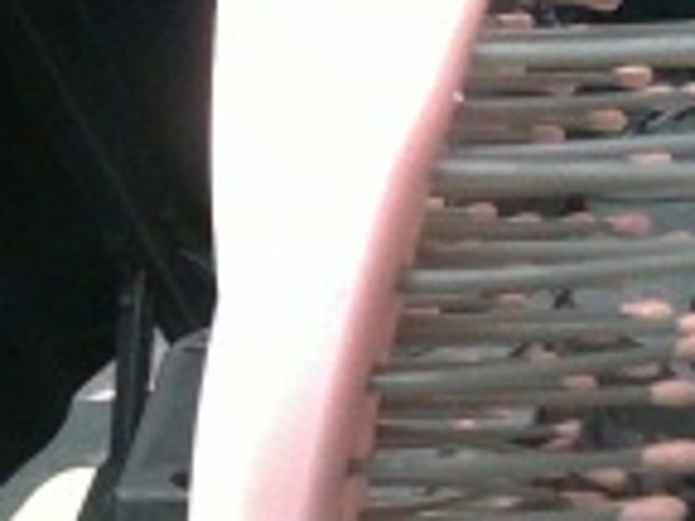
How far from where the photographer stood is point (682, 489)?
0.076 metres

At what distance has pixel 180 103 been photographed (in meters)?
1.416

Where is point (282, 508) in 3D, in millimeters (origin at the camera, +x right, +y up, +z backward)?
(-4, -15, -63)

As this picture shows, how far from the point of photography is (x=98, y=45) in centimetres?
131.6

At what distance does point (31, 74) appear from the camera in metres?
1.276

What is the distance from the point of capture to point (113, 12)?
4.361 ft

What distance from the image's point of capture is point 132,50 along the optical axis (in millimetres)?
1362

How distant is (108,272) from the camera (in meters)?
1.511

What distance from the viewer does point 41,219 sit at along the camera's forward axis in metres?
1.400

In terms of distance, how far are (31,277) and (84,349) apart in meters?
0.148

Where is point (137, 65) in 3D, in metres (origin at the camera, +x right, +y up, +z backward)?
(-0.272, 0.250, -1.370)

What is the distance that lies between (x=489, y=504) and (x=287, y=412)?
0.020 metres

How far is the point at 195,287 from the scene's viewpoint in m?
1.488

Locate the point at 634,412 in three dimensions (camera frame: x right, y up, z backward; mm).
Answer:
(21, -11, -79)

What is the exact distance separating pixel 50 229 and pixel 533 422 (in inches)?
55.35
